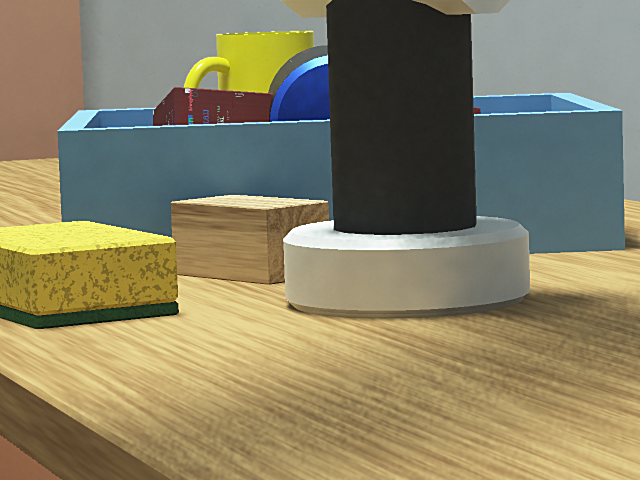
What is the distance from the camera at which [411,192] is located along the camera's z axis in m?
1.10

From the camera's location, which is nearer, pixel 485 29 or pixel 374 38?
pixel 374 38

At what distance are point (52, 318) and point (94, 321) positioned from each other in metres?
0.02

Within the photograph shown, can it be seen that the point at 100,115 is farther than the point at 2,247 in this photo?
Yes

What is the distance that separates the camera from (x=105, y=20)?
523.3 centimetres

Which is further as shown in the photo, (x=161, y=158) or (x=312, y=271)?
(x=161, y=158)

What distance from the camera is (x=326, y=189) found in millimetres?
1300

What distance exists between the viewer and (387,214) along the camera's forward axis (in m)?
1.10

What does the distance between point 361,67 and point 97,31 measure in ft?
13.78

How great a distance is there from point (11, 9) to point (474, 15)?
2.890 feet

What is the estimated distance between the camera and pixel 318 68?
134.6 cm

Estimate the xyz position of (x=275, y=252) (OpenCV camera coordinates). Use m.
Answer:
(-0.022, 0.006, 1.216)

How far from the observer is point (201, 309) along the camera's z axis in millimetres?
1133

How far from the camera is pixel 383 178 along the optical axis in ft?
3.60

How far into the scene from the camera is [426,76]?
109.2cm

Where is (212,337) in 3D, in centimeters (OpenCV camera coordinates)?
(-4.6, 4.2, 104.4)

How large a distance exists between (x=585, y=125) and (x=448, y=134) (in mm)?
218
